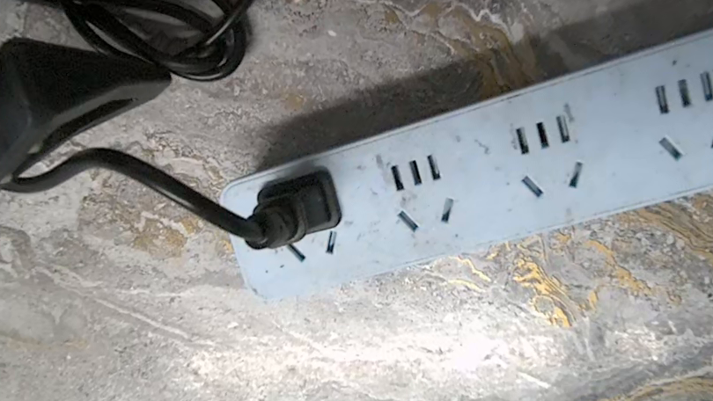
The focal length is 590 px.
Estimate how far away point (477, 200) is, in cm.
19.5
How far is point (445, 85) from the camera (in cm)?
21.8
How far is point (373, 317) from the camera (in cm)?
24.0
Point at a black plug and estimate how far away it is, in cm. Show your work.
Position in the image: (298, 207)
Edges: (254, 222), (336, 196)
Size in the image = √((336 − 254)² + (222 − 196)²) = 86 px
Actual size ≈ 2.9 cm
Distance from the camera = focal length × actual size / size in the image = 590 × 2.9 / 86 = 19.9 cm
